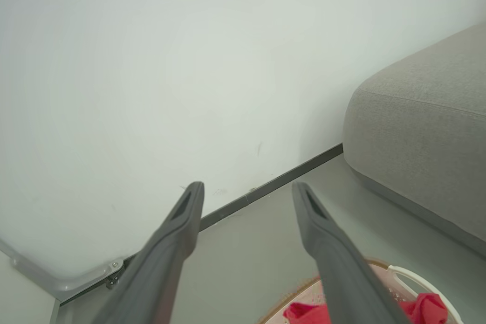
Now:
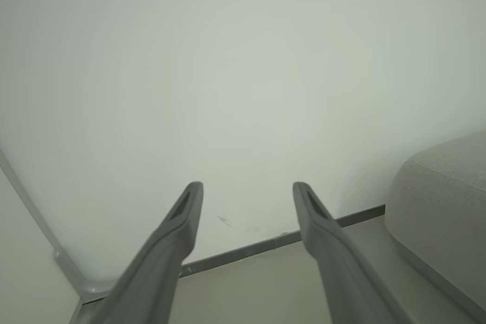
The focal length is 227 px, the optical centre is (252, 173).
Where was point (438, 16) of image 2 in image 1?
out of view
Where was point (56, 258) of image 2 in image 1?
[14, 265]
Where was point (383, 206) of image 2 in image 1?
[340, 145]
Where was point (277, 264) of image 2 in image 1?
[250, 219]
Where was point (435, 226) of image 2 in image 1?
[388, 148]
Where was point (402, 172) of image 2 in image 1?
[353, 103]
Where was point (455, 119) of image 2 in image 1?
[399, 44]
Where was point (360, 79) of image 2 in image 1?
[299, 12]
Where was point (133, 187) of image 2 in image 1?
[77, 174]
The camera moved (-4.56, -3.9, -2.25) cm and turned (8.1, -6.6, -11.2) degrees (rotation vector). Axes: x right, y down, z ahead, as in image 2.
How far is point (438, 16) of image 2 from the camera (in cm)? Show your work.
Match in image 1: out of view, so can't triangulate
Depth ≈ 65.8 cm
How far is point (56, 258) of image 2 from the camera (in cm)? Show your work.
Match in image 1: (14, 265)
Lens distortion: too large to triangulate
Depth ≈ 64.9 cm
